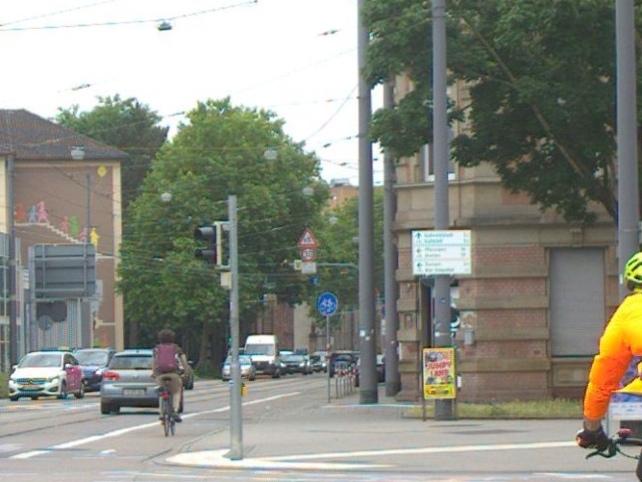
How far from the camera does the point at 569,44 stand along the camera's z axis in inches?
2444

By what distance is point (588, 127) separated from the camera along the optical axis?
64.7 meters

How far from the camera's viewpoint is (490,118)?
6619 centimetres

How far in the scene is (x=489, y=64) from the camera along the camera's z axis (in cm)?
6428

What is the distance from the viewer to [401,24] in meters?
62.7

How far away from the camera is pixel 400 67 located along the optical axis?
63578 mm

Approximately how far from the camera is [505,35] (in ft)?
213

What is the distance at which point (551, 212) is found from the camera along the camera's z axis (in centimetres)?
7247
